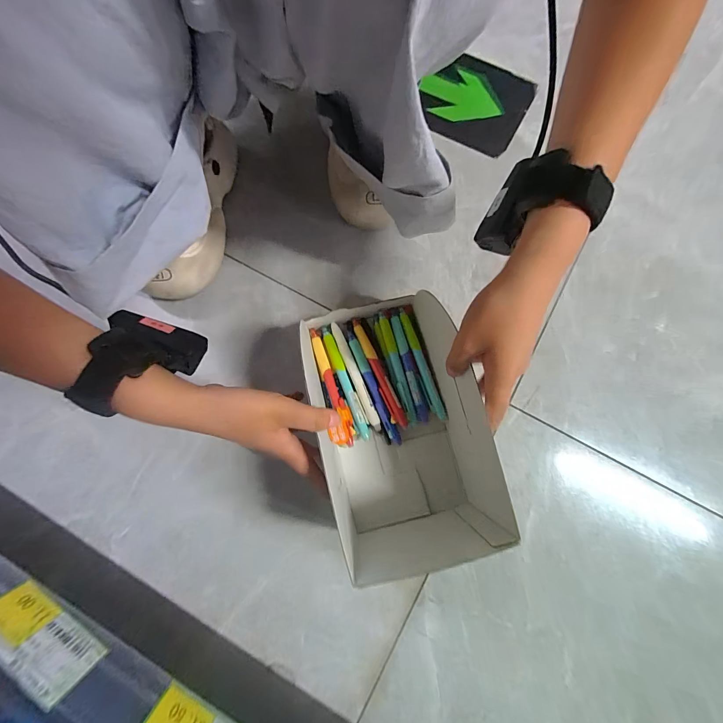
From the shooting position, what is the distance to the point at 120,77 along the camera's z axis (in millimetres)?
178

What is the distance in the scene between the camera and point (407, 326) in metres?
0.400

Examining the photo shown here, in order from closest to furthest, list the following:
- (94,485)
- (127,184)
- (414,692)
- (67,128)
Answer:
(67,128) < (127,184) < (414,692) < (94,485)

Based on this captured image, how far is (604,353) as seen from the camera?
42.9 centimetres

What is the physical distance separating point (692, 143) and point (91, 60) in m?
0.731

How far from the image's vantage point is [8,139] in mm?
143

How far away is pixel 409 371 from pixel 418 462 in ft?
0.346

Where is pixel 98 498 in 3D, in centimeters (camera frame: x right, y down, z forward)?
(-30.5, 15.9, 38.9)

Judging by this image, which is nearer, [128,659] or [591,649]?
[128,659]

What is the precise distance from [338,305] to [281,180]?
19.2 cm

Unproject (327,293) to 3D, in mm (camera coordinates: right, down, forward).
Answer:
(-45, -88, 434)

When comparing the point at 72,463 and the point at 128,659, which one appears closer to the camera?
the point at 128,659

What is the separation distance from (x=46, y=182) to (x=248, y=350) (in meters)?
0.268

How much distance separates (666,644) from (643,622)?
0.029 metres

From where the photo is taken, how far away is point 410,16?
0.425 feet

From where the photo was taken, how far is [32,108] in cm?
14.3

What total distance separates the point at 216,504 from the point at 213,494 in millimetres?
12

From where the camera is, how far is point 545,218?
0.735 ft

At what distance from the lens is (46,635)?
0.757 ft

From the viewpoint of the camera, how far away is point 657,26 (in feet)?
0.661

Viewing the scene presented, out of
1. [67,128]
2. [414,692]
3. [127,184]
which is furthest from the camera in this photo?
[414,692]

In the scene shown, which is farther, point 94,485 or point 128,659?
point 94,485

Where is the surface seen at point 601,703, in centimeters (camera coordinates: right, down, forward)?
(24.8, 35.3, 34.7)
